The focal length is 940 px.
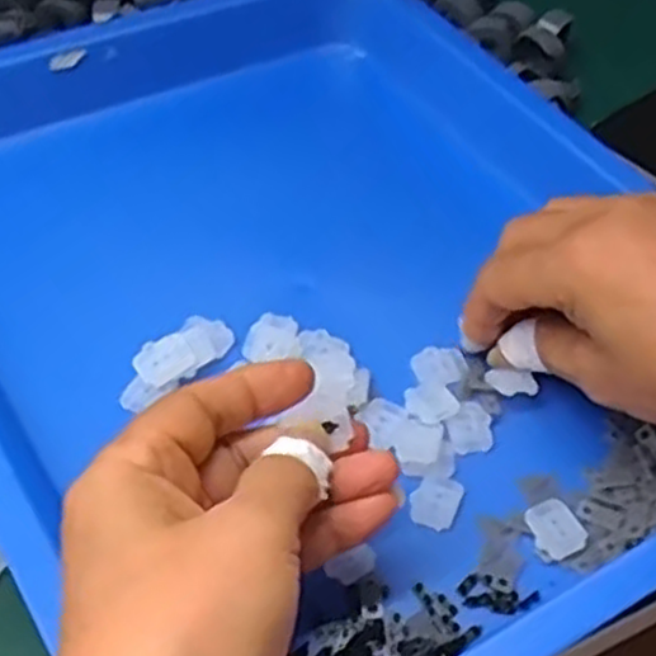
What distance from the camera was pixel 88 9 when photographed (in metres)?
0.54

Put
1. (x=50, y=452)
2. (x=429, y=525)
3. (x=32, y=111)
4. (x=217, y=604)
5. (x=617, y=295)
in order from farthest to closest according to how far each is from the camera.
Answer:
1. (x=32, y=111)
2. (x=50, y=452)
3. (x=429, y=525)
4. (x=617, y=295)
5. (x=217, y=604)

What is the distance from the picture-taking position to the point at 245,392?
0.29 metres

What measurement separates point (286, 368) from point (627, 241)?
0.12m

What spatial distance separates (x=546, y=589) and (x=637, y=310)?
99mm

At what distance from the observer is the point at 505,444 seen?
35.2 centimetres

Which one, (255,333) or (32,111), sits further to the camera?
(32,111)

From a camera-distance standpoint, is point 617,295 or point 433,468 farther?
point 433,468

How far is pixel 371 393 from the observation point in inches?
14.26

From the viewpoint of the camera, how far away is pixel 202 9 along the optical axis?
512mm

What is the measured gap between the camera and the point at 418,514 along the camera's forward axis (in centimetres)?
32.9

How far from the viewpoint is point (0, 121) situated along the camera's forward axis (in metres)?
0.48

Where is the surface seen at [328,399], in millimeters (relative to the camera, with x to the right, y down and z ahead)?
(0, 27, 348)

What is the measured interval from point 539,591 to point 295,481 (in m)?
0.11

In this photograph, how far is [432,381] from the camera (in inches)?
14.45

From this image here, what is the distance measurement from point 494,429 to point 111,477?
16.3 cm

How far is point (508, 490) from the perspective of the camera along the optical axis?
337 millimetres

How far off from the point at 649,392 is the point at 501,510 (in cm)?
6.8

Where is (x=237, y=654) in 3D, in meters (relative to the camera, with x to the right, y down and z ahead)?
(-0.020, 0.074, 0.208)

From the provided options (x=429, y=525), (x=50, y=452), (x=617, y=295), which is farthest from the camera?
(x=50, y=452)

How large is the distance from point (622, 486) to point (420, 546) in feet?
0.26

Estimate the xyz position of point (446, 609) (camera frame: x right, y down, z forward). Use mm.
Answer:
(39, 94, 305)

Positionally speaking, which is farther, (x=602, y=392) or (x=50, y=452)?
(x=50, y=452)
